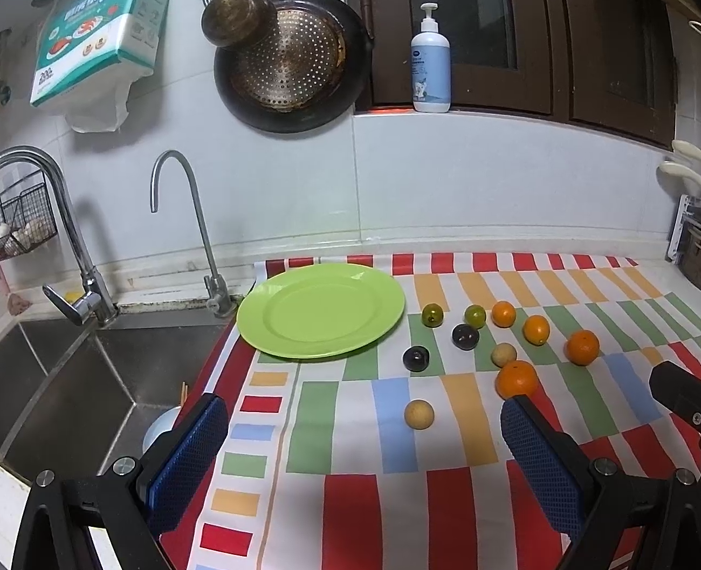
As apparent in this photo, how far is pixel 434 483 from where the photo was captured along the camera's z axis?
21.4 centimetres

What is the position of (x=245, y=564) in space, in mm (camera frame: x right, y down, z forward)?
(-78, 195, 162)

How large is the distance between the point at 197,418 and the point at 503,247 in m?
0.537

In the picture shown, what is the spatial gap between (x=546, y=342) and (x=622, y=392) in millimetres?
114

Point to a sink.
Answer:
[67,378]

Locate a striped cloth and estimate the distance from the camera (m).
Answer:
(347, 540), 0.180 m

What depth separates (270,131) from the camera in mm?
445

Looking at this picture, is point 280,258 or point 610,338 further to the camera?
point 280,258

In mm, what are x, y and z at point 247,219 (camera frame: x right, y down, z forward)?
(-170, -108, 520)

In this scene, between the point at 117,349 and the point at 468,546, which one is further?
the point at 117,349

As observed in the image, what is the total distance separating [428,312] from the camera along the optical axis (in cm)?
38.1

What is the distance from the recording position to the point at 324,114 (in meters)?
0.421

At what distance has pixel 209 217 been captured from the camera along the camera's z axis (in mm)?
518

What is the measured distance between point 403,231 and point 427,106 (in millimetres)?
206

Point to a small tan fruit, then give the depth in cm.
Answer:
[418, 413], 25.8 cm

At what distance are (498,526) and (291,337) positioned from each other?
0.298 meters

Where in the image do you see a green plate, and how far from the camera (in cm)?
(282,335), 39.1 cm

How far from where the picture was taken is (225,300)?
0.478 metres

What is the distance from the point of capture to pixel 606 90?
42.3cm

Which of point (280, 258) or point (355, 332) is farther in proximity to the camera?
point (280, 258)

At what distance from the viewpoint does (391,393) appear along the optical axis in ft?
0.993
